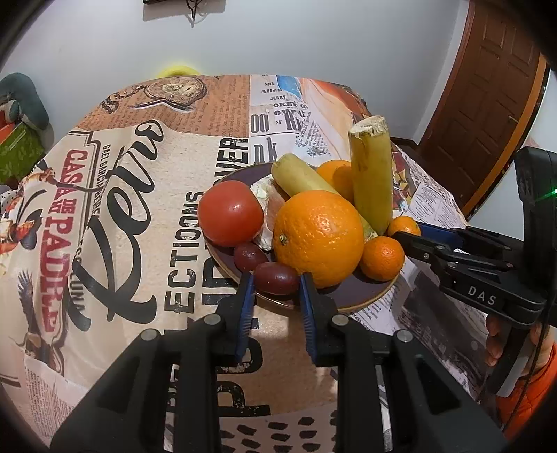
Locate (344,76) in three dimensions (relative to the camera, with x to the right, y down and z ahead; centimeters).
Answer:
(42.4, -96.9, 110.5)

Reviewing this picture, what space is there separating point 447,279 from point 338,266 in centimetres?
6.9

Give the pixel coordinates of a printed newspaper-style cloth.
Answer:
[139,209]

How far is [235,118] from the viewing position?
326mm

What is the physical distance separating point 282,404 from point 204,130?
34.2cm

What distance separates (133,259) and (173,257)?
38 millimetres

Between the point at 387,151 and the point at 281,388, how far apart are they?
7.50 inches

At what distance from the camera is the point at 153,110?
10.20 inches

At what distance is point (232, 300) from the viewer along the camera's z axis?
0.310 feet

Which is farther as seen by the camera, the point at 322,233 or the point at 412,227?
the point at 412,227

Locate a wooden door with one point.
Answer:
(487,105)

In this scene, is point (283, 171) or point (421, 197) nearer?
point (283, 171)

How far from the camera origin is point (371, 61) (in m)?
1.040

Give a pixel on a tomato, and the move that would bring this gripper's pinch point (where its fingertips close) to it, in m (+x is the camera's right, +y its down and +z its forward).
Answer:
(230,213), offset (-0.031, -0.042, 0.005)

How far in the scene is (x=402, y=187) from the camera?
10.98 inches

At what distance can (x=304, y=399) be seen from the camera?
0.107m

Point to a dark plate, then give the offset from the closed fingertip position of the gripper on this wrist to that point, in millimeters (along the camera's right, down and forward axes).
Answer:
[362, 294], offset (62, 17, 13)

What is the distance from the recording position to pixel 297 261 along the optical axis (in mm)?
126

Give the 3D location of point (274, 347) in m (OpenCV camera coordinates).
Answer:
(-0.003, 0.085, 0.130)

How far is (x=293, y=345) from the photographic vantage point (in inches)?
5.24

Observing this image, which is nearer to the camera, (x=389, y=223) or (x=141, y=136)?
(x=389, y=223)
